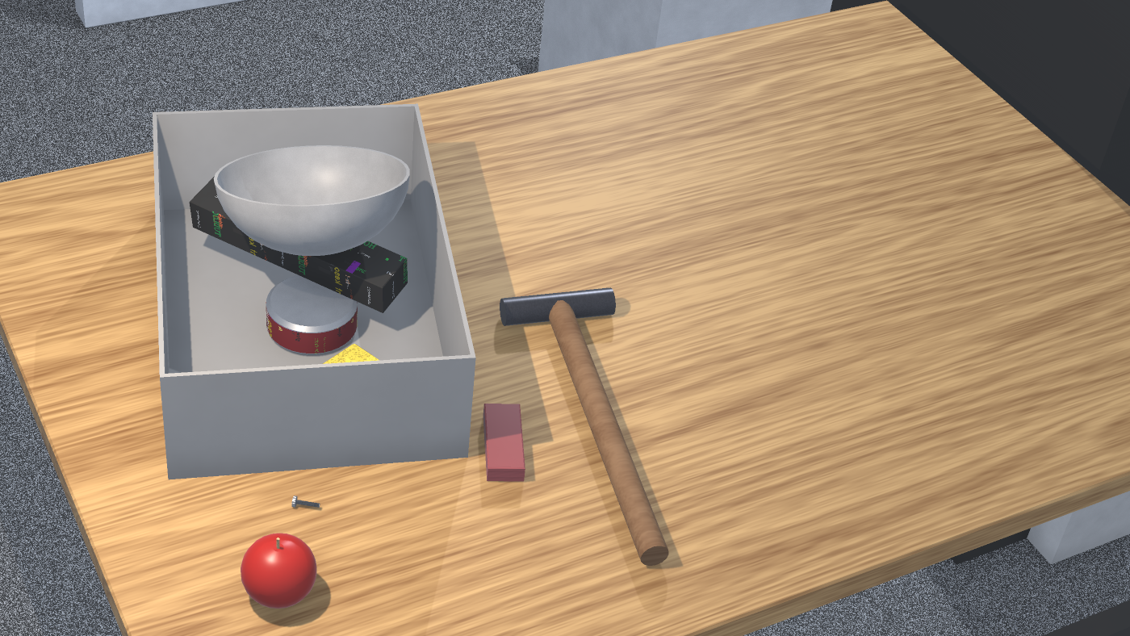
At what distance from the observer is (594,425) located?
154.9cm

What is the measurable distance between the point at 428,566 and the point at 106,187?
0.604 m

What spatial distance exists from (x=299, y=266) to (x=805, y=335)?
49.7 centimetres

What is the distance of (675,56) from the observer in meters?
2.069

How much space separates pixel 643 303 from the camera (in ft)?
5.625

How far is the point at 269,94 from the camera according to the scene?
3.204 m

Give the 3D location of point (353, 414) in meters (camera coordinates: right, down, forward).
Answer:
(-0.181, 0.082, 1.469)

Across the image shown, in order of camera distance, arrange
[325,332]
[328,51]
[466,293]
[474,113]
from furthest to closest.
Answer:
[328,51] → [474,113] → [466,293] → [325,332]

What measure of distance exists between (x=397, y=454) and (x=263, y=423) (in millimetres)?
125

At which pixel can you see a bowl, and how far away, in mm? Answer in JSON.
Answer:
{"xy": [312, 186], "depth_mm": 1649}

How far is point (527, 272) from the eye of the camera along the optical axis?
5.692 feet

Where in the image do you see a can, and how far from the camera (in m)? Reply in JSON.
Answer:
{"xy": [309, 316], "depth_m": 1.596}

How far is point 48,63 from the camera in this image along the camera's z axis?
3214mm

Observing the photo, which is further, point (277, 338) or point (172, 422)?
point (277, 338)

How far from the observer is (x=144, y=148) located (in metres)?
3.040

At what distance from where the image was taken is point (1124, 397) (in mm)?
1674

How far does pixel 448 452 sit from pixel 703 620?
274mm

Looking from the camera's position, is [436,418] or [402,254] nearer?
[436,418]

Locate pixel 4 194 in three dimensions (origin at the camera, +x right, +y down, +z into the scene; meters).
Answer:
(-0.570, -0.126, 1.753)
